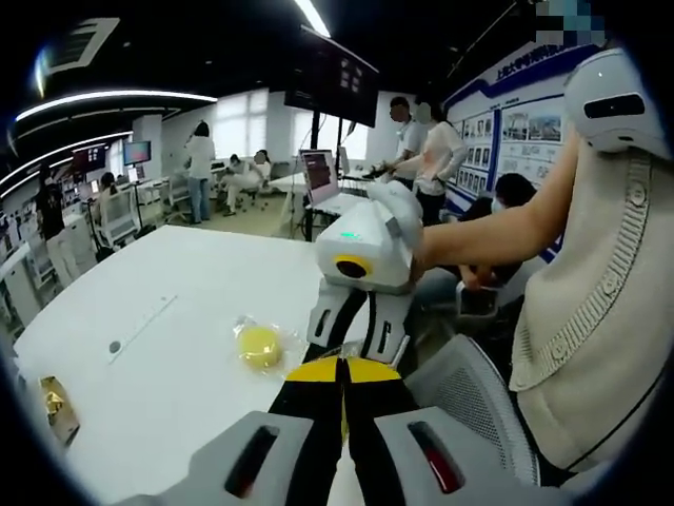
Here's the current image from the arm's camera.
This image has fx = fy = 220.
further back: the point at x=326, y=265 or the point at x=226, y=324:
The point at x=226, y=324.
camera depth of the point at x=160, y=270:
577 millimeters.
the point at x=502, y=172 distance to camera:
1657 millimeters.
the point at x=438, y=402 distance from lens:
256 millimeters.
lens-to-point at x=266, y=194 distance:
4349 millimeters.
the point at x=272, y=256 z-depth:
735 millimeters.
